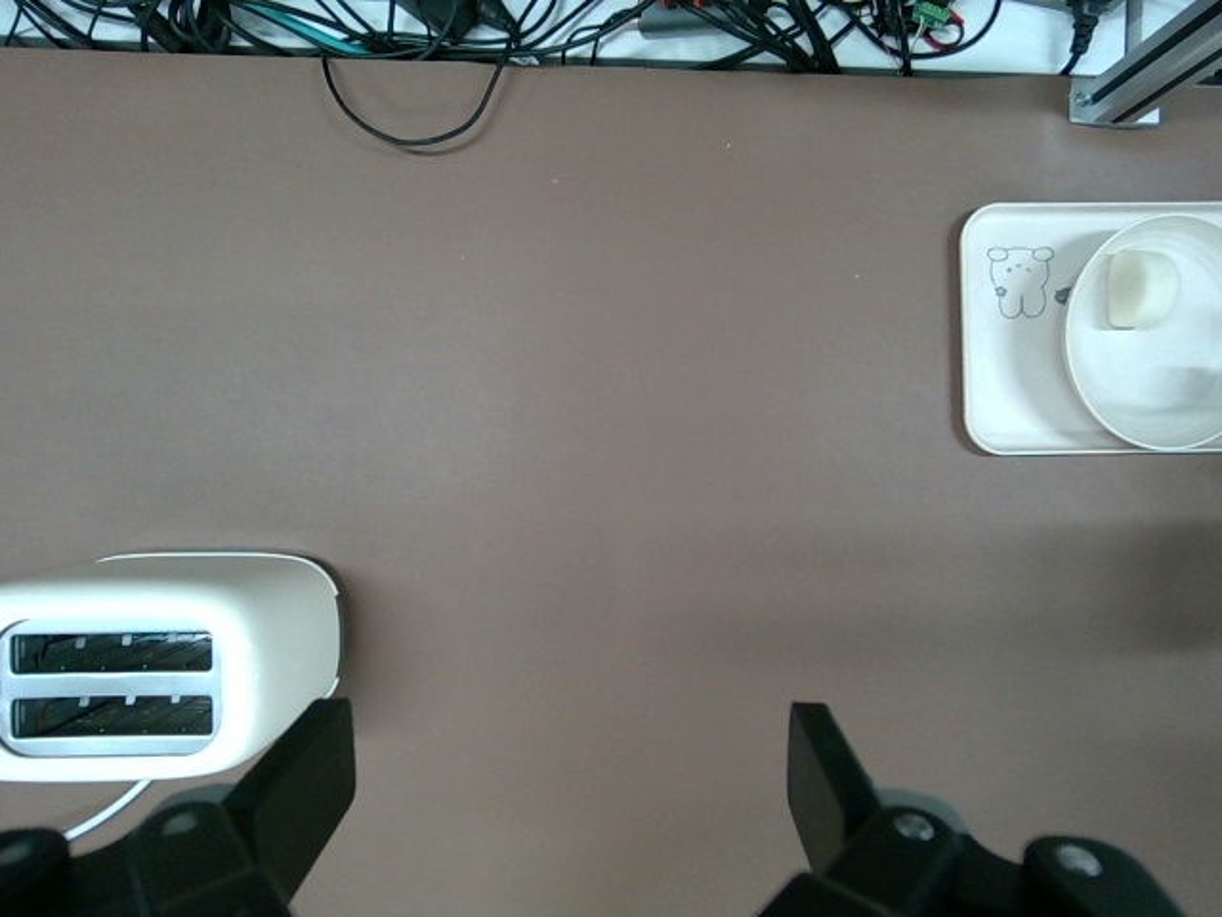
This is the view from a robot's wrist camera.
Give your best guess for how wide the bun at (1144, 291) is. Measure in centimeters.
approximately 6.4 centimeters
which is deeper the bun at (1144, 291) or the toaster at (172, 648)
the bun
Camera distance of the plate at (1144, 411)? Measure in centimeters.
approximately 65.8 centimeters
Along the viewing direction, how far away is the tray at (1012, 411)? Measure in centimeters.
approximately 65.7 centimeters
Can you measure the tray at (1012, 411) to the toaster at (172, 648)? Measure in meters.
approximately 0.704 meters
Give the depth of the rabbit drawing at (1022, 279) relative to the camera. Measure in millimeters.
approximately 659 millimeters
